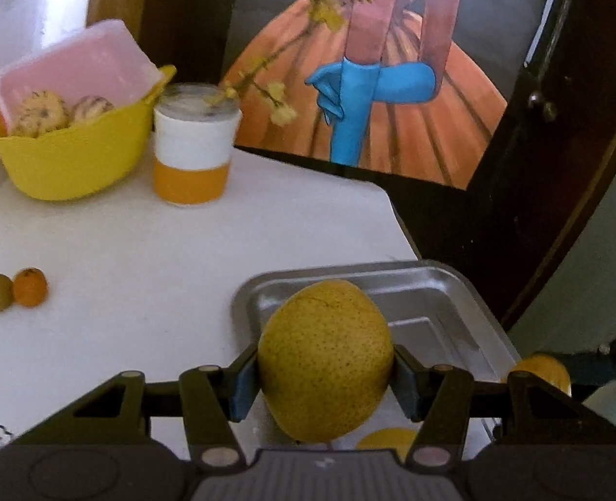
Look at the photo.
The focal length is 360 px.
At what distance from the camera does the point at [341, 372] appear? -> 11.8cm
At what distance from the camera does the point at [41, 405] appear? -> 15.7cm
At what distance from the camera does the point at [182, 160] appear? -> 30.9cm
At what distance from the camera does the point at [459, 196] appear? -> 82.6cm
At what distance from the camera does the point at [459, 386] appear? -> 8.9cm
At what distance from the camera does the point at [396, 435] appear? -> 15.4cm
